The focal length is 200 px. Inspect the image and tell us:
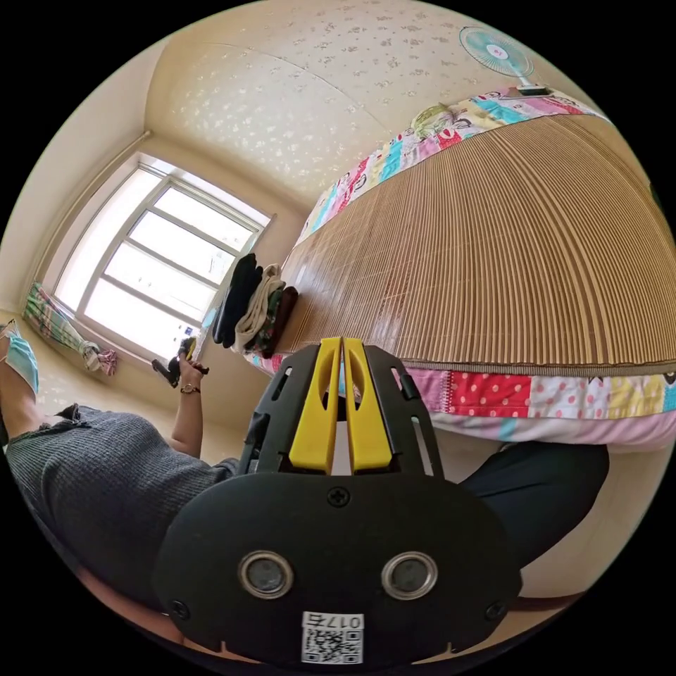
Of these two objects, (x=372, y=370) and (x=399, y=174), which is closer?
(x=372, y=370)

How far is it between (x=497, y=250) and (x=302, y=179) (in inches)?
71.42

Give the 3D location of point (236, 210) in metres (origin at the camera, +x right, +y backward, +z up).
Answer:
(-1.013, -1.559, 1.329)

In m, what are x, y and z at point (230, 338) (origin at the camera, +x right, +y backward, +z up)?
(-0.400, -0.676, 0.021)

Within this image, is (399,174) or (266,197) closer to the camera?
(399,174)

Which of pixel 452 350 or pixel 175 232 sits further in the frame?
pixel 175 232

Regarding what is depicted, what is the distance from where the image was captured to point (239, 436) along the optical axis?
1.602 m

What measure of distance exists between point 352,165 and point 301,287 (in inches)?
46.18

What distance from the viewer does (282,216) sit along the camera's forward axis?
5.489 feet

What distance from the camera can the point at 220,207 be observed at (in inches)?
58.70

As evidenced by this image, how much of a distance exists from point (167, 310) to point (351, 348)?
6.196ft

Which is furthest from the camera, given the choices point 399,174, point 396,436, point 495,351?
point 399,174

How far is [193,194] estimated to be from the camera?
1328 millimetres

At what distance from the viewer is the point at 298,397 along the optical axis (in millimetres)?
80

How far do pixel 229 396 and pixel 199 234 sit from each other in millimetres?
1543

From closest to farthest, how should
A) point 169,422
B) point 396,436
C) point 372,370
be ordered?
point 396,436
point 372,370
point 169,422

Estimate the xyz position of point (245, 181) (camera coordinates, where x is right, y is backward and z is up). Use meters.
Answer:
(-0.916, -1.438, 1.615)

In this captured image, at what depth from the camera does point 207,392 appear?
147.6 cm

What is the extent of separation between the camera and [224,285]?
5.087 ft

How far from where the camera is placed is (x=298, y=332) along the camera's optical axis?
0.624 meters

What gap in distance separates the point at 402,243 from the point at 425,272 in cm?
14.4

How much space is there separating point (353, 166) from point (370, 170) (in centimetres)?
50.1

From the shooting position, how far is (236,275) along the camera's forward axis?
0.623 meters
